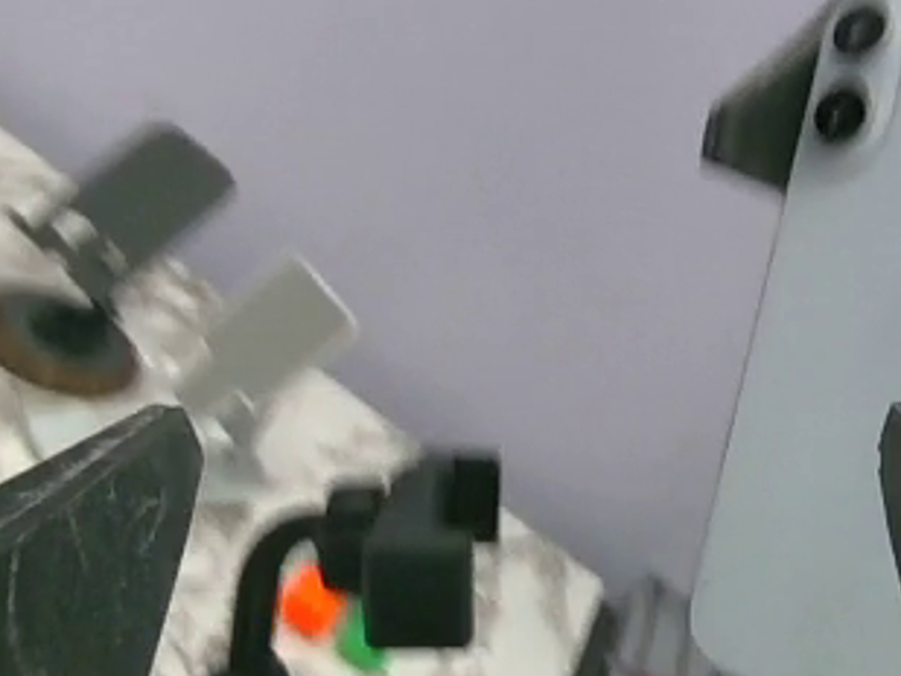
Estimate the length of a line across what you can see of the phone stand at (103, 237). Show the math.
Physical span ≈ 15.0 cm
Edges: (31, 382), (159, 126)
Apparent span = √((159 - 31)² + (382 - 126)²) = 286 px
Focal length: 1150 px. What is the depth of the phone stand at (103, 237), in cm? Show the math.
Distance from the camera = focal length × physical span / apparent span = 1150 × 15.0 / 286 = 60.3 cm
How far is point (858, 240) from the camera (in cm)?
22.3
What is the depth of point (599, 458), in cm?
80.6
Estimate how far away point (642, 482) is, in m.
0.804
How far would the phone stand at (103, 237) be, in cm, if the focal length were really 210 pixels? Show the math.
Distance from the camera = focal length × physical span / apparent span = 210 × 15.0 / 286 = 11.0 cm
